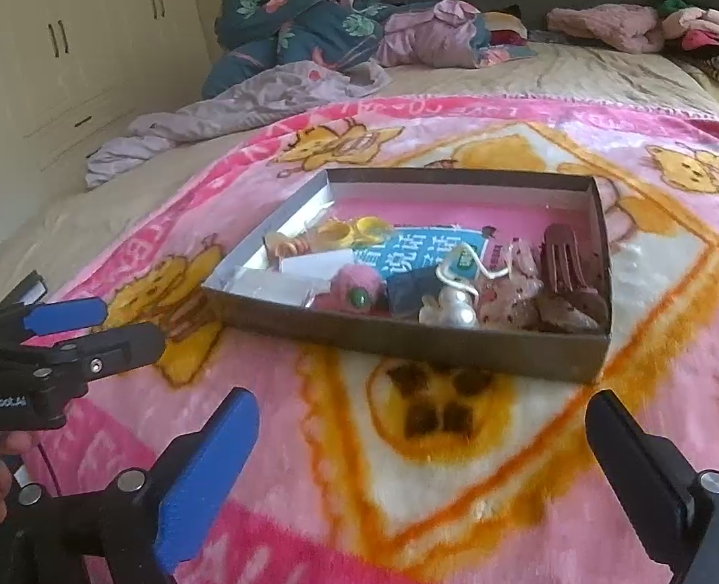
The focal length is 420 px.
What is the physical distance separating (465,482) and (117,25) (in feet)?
9.251

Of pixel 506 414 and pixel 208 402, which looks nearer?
pixel 506 414

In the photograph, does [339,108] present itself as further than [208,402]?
Yes

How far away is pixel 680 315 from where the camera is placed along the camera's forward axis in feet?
0.770

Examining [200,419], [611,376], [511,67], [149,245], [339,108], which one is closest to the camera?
[611,376]

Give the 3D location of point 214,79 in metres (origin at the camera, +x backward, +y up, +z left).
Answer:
(-1.256, 0.729, 0.531)

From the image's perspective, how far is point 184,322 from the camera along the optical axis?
0.360 meters

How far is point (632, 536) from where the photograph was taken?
0.147m

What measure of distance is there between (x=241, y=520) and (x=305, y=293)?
0.172 m

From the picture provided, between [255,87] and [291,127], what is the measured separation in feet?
1.558

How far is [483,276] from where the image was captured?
273mm

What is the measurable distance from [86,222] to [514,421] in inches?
35.42

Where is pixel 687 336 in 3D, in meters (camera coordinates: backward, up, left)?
(-0.218, -0.033, -0.223)

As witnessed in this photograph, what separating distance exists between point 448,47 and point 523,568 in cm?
129.8

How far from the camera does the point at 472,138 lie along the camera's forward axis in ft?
1.847

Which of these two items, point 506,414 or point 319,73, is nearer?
point 506,414

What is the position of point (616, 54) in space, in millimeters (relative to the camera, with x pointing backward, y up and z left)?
(-1084, 852, -882)

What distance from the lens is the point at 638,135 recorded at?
0.503 m

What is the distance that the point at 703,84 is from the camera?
0.935 meters

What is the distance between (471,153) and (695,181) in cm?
30.2

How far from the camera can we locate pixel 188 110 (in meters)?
1.090

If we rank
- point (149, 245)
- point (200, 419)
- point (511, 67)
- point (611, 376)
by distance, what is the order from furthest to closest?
1. point (511, 67)
2. point (149, 245)
3. point (200, 419)
4. point (611, 376)

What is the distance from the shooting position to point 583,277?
0.255m
